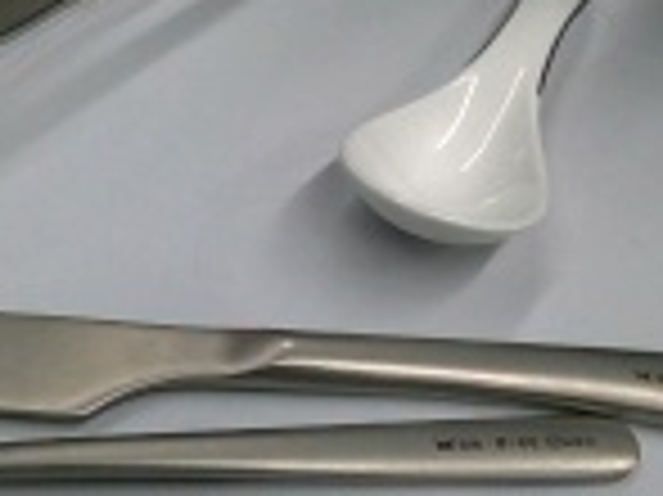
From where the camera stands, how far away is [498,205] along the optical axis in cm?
20.7

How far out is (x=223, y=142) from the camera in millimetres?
225

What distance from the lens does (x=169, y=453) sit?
160 mm

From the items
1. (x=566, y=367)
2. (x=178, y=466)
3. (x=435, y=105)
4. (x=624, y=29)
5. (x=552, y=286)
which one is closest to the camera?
(x=178, y=466)

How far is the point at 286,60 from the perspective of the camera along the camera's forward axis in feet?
0.823

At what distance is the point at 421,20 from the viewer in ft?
0.893

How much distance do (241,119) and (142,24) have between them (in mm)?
44

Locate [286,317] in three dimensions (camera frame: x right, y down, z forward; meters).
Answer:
(-0.009, 0.014, 0.190)

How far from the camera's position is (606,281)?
210mm

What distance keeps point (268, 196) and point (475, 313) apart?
2.04 inches

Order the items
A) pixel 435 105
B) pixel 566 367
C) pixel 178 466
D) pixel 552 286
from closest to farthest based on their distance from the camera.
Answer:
pixel 178 466 < pixel 566 367 < pixel 552 286 < pixel 435 105

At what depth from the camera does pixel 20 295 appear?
0.186 m

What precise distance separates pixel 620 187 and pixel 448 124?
0.143 ft

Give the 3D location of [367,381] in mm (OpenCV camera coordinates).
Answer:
(6, 24, 178)

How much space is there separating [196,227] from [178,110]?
0.040 metres

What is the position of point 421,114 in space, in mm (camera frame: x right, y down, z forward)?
(20, -29, 222)

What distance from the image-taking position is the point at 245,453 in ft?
0.533

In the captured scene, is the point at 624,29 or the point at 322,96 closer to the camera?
the point at 322,96

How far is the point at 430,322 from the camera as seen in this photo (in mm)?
195

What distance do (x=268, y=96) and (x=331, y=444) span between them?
10.3cm

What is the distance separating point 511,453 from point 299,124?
0.324 ft

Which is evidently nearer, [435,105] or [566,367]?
[566,367]

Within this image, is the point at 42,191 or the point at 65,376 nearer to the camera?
the point at 65,376
